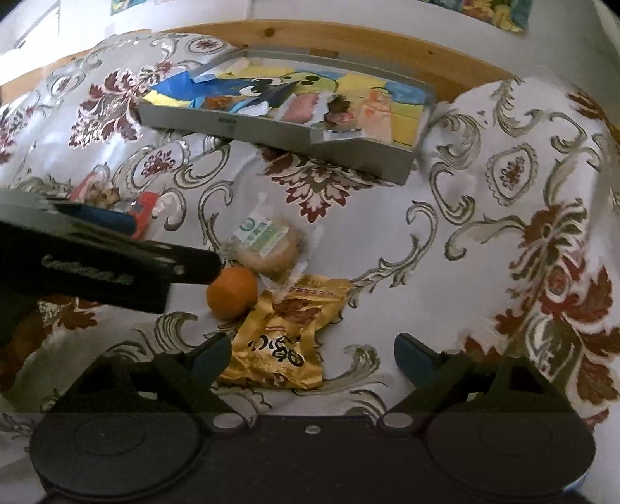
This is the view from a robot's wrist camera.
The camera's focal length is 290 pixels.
How far into the scene is the grey tray located at (271, 133), counting from the camera?
10.0 in
distance camera the gold packet located at (285, 341)
6.7 in
What's the depth to the green label located at (269, 246)?
8.3 in
What distance is the cloth located at (503, 174) from the camera at?
8.5 in
Let me know the depth of the spot at (169, 342).
6.6 in
Compute the depth of the spot at (460, 358) in camera coordinates.
3.4 in
Depth to the spot at (142, 68), please.
12.7 in
